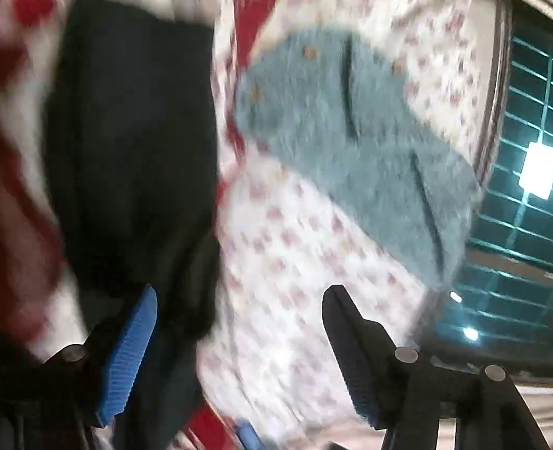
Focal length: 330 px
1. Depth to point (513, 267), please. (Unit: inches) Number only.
48.1
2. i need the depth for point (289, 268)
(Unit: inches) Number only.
25.8
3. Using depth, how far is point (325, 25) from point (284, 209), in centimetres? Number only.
33.1
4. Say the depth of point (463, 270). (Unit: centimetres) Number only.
128.2
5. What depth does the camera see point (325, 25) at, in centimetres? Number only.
45.8
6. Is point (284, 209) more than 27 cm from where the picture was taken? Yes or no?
Yes
